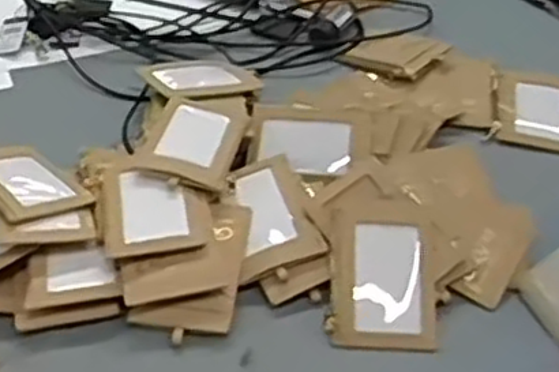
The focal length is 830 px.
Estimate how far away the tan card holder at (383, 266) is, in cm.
63.7
